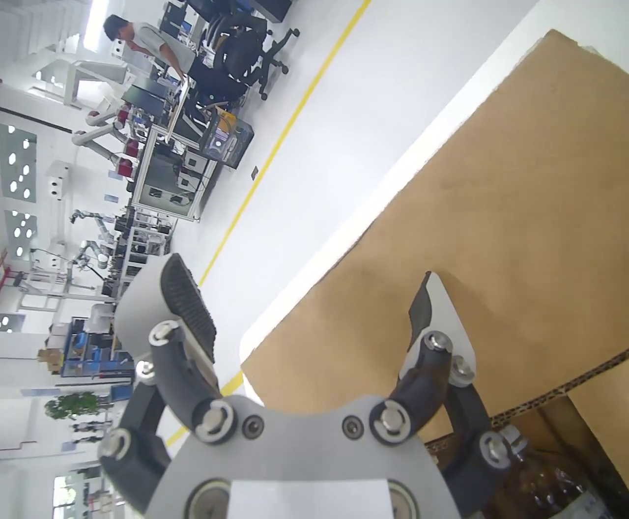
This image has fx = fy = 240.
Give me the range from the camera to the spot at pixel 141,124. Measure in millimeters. Looks like 2700 millimeters.
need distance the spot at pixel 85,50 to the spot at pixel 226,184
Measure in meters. Around 4.501 meters, point to point.
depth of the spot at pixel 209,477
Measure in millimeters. It's about 50 millimeters away.
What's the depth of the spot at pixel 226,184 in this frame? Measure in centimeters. The camera is 274.7 centimeters from the spot at pixel 226,184.
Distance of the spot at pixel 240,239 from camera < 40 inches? no
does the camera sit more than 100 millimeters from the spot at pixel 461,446 no
